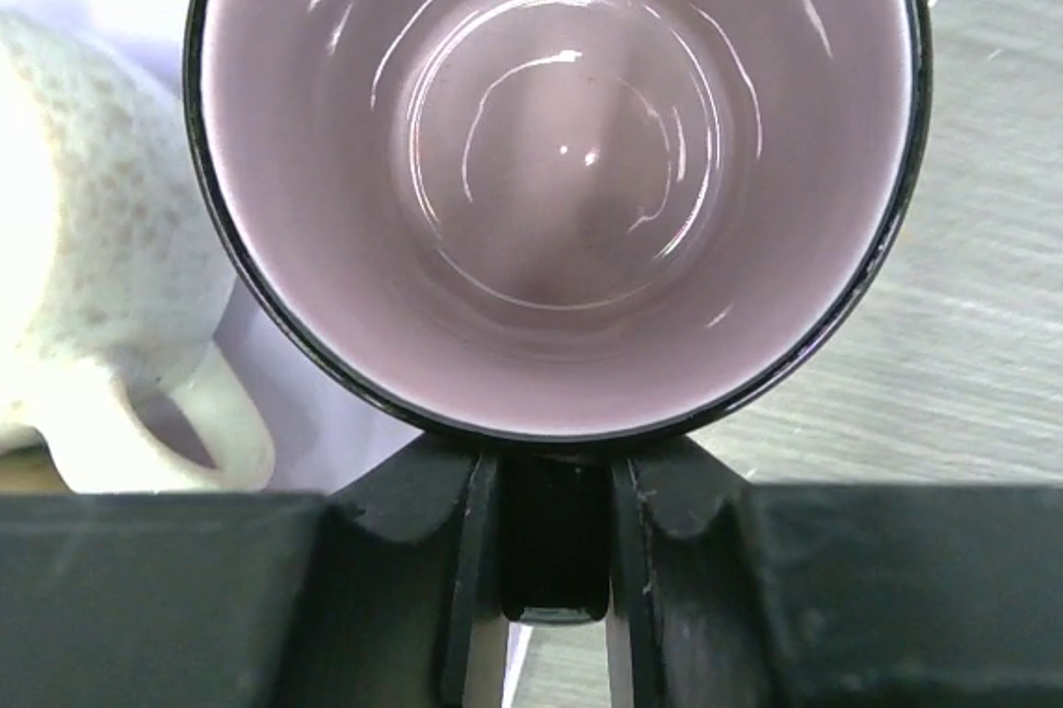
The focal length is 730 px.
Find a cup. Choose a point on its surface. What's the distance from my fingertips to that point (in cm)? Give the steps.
Where the fingertips would meet: pixel (557, 376), depth: about 14.9 cm
Cup: pixel (554, 112), depth: about 14.1 cm
Forward = object depth - fingertip depth = 14.1 - 14.9 = -0.8 cm
Right of the fingertips: about 0.0 cm
Down from the fingertips: about -5.2 cm
Total distance = sqrt(forward^2 + right^2 + down^2) = sqrt((-0.8)^2 + 0.0^2 + (-5.2)^2) = 5.3 cm
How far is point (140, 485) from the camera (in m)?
0.130
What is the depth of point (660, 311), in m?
0.129
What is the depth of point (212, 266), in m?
0.162
